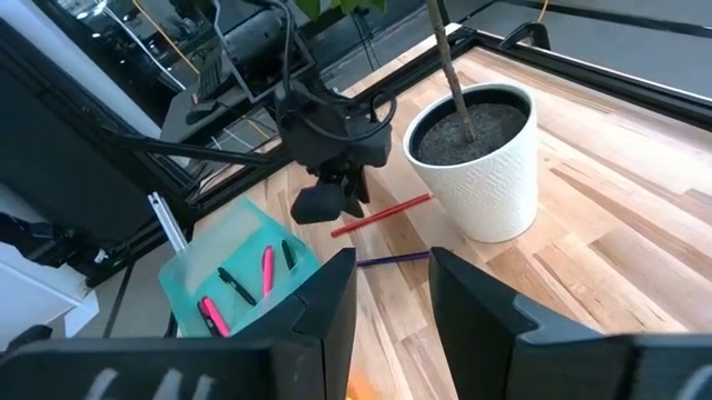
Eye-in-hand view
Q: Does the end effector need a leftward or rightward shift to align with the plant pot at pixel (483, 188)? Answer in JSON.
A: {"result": "right"}
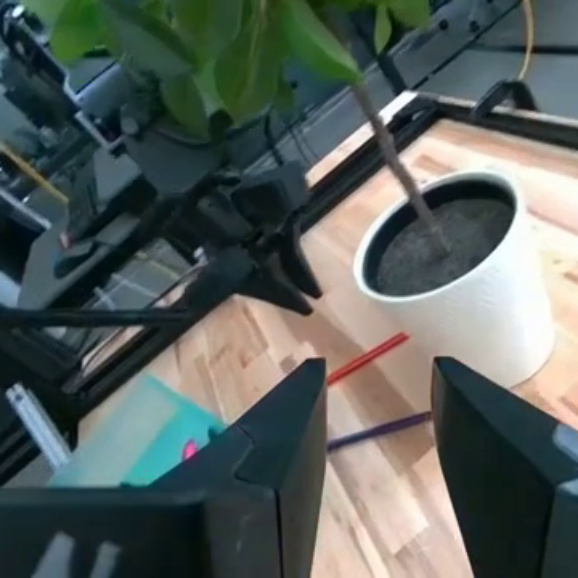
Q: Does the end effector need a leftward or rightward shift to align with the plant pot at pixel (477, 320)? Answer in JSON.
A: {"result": "right"}
